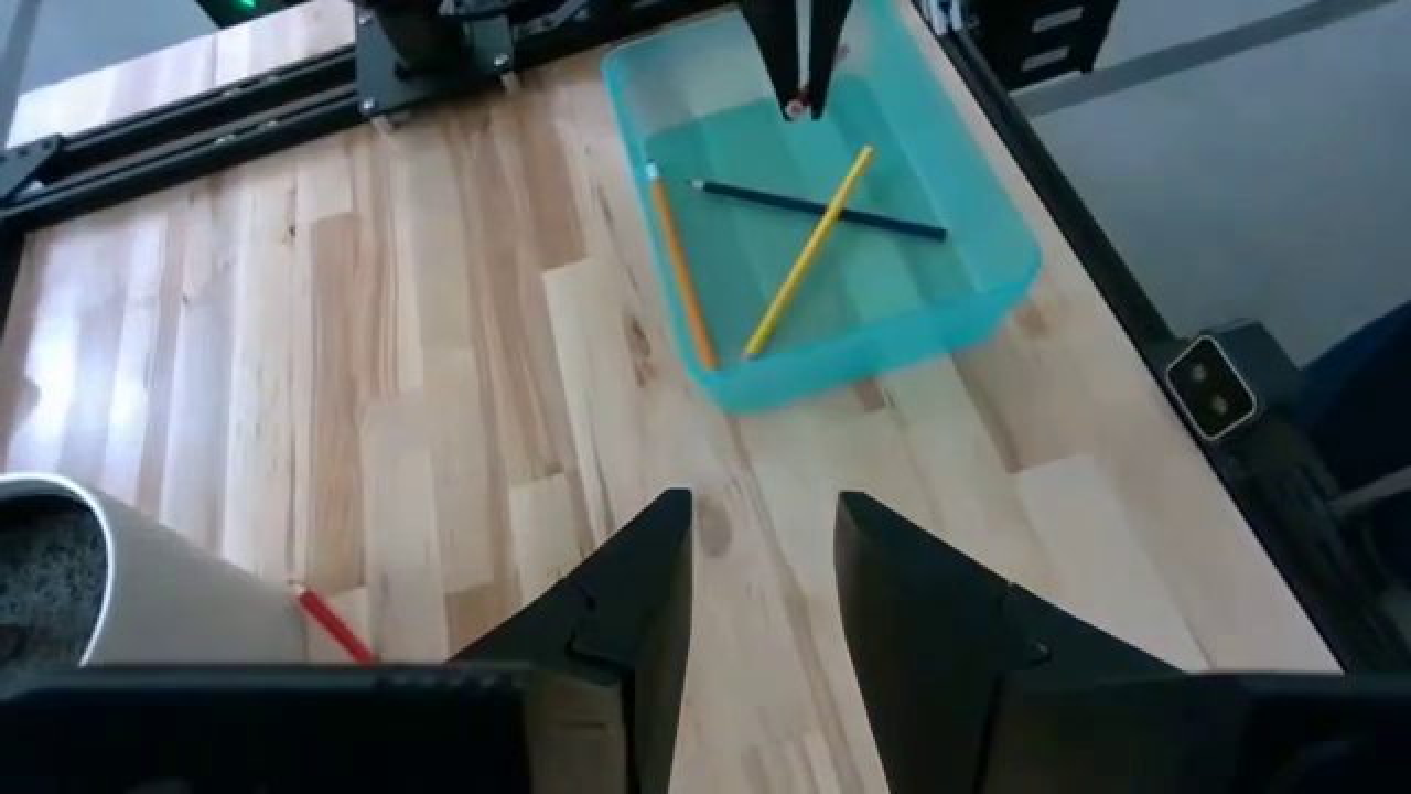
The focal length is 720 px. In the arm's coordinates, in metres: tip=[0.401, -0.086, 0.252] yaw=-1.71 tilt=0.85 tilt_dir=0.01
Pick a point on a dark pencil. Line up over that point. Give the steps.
Dark pencil: pixel (819, 210)
Spot straight below the gripper: (828, 698)
Offset right in the picture ≈ 0.018 m
Offset up in the picture ≈ 0.289 m
Picture right, in the arm's axes = (cos(yaw), sin(yaw)) = (cos(-1.71), sin(-1.71)) = (-0.139, -0.990)
Picture up, in the arm's axes = (-sin(yaw), cos(yaw)) = (0.990, -0.139)
Move = offset right × picture right + offset up × picture up = 0.018 × (-0.139, -0.990) + 0.289 × (0.990, -0.139) = (0.284, -0.058) m
Target = tip + move = (0.401, -0.086) + (0.284, -0.058) = (0.685, -0.144) m
Length of the move = √(0.284² + (-0.058)²) = 0.290 m
Lined up before moving (within 0.02 m)? 0.290 ≥ 0.02, so no
